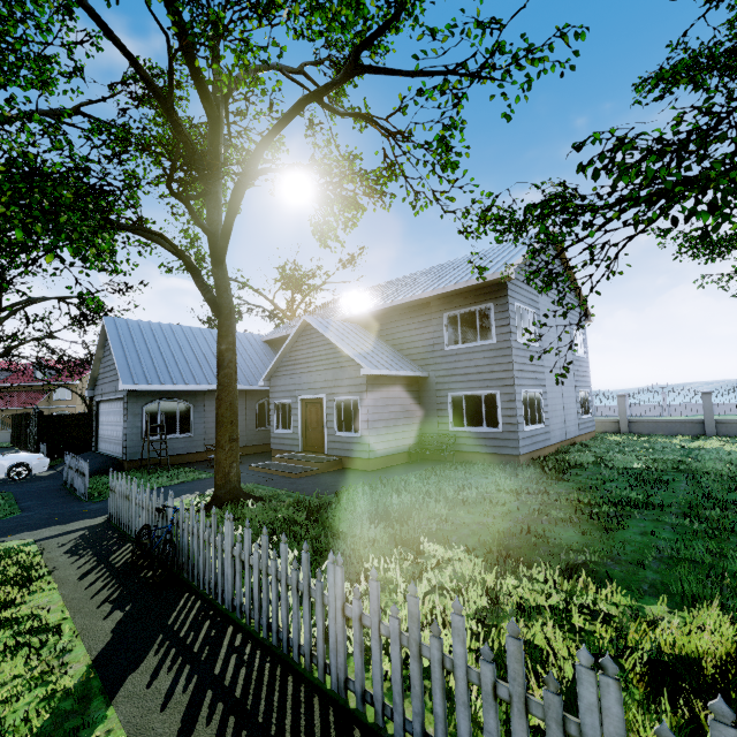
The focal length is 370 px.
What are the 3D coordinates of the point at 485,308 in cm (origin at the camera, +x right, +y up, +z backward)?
(408, 211, -1287)

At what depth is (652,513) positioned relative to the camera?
6910 millimetres

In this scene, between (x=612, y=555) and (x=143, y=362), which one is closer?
(x=612, y=555)

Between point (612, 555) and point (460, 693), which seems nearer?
point (460, 693)

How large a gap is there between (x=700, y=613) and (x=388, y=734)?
3.26m

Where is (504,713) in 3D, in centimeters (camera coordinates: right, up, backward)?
(105, -265, -283)

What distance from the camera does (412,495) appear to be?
8.08 m

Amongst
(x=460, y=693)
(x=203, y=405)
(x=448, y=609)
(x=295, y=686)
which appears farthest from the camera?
(x=203, y=405)

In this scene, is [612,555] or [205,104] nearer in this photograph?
[612,555]

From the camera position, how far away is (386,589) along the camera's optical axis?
4691mm

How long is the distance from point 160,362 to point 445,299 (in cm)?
1232

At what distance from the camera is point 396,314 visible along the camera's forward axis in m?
15.6

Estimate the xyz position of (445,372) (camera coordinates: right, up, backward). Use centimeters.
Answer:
(288, -15, -1384)

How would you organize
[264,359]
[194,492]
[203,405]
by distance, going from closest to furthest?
1. [194,492]
2. [203,405]
3. [264,359]

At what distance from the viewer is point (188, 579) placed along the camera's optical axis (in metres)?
5.33

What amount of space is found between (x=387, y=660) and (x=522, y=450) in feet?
32.9

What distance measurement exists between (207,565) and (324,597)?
2.44 metres

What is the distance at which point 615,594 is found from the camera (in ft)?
13.6

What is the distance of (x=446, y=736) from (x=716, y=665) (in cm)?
226

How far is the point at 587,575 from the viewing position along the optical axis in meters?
4.71

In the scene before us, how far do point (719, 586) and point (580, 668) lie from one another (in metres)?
3.52

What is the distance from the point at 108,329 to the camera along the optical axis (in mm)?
16078

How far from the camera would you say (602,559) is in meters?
5.07
